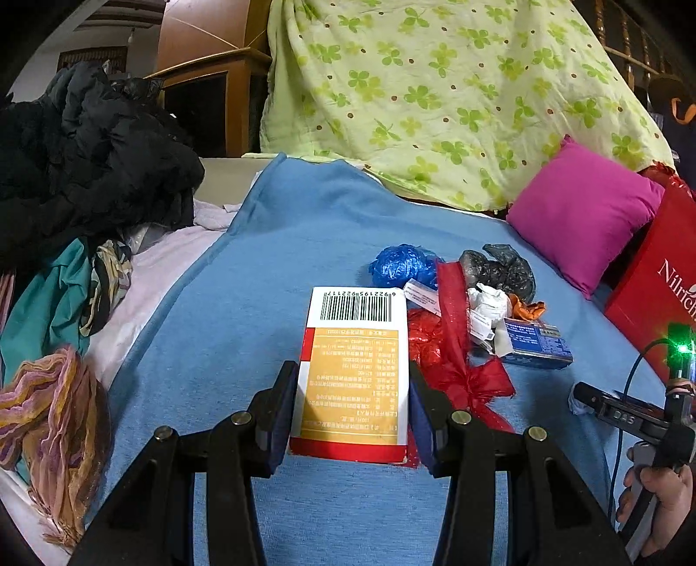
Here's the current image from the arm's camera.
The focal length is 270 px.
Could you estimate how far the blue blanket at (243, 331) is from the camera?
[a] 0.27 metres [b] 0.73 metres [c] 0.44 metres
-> a
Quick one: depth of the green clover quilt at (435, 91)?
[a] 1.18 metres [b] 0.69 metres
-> b
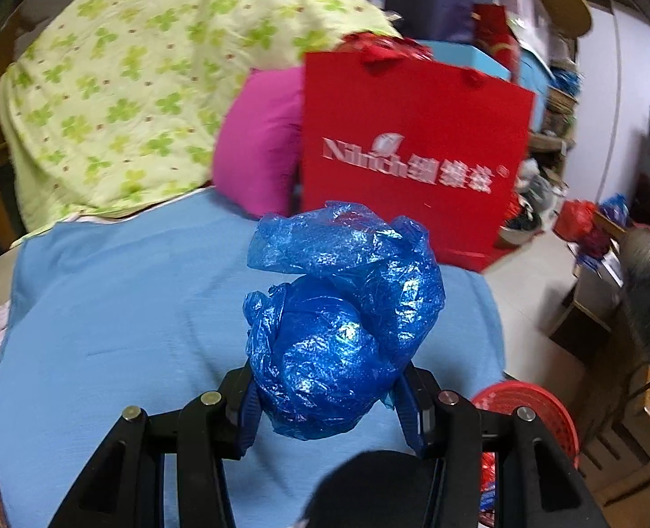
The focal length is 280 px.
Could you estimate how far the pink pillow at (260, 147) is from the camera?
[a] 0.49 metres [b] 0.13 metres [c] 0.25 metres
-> a
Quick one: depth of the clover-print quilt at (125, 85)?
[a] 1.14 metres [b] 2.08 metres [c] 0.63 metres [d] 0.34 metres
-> c
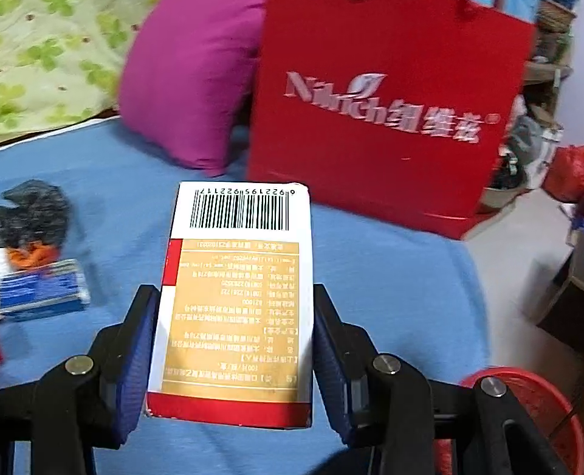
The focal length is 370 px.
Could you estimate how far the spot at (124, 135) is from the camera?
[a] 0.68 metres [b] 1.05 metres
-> a
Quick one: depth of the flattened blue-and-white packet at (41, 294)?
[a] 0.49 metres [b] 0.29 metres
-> b
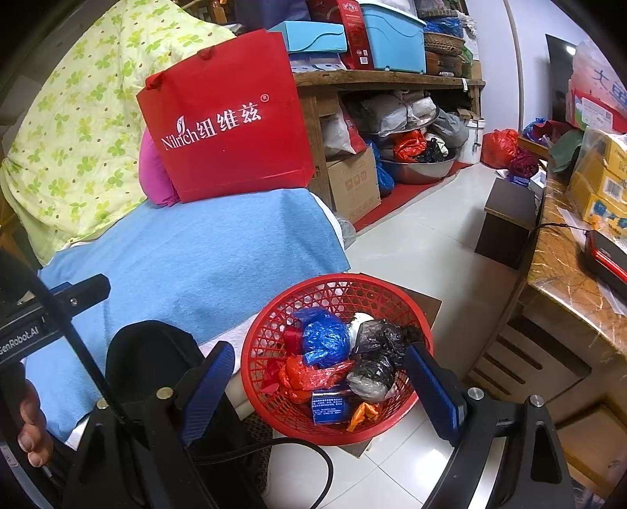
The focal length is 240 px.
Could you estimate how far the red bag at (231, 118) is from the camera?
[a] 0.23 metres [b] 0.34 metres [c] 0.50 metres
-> b
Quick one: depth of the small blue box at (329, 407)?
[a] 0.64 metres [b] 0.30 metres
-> b
